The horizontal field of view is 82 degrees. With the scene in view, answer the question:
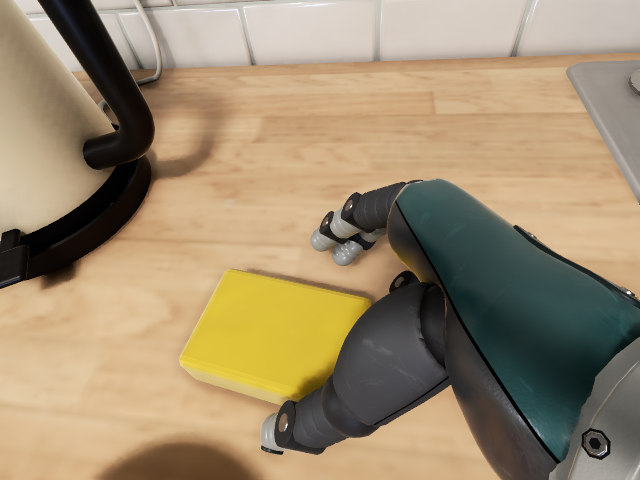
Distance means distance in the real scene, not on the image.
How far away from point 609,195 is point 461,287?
26.9 cm

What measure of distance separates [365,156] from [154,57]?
1.065ft

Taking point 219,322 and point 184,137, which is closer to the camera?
point 219,322

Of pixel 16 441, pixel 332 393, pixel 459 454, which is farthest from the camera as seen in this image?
pixel 16 441

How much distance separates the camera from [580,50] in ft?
1.325

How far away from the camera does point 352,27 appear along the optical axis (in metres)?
0.413

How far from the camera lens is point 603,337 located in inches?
2.59

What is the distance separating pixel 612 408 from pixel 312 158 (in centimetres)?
30.3

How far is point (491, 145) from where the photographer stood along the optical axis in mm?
326

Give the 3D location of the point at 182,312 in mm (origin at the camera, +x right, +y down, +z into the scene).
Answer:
(-93, 49, 249)

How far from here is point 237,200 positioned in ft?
1.023

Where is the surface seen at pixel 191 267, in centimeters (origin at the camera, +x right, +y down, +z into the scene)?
(-9.5, 2.0, 27.2)

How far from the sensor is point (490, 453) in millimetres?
76

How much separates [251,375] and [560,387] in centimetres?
15.3

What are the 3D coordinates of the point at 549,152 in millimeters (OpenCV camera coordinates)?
(195, -74, 313)

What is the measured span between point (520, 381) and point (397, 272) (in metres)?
0.186

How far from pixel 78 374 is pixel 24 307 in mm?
79

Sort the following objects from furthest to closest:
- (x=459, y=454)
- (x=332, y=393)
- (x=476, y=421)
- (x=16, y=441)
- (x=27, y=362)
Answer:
(x=27, y=362) > (x=16, y=441) > (x=459, y=454) > (x=332, y=393) > (x=476, y=421)

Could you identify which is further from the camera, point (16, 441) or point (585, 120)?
point (585, 120)

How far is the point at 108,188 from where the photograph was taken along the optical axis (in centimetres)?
29.5

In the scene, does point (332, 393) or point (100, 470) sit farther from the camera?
point (100, 470)

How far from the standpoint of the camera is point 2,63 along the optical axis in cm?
21.9

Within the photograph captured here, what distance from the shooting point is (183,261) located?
277 millimetres
